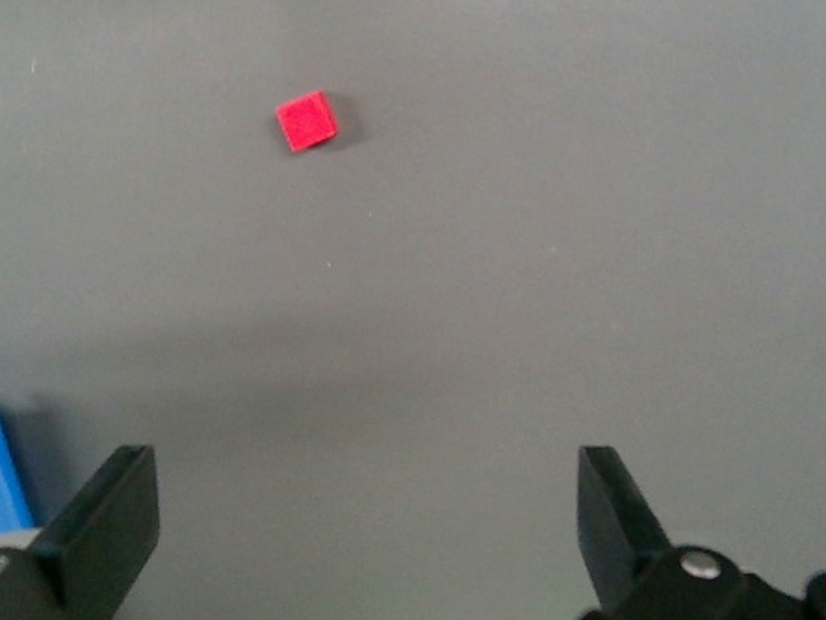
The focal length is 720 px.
* **the red cube depth value (centimeters):** 58
* **breadth of the red cube (centimeters):** 5
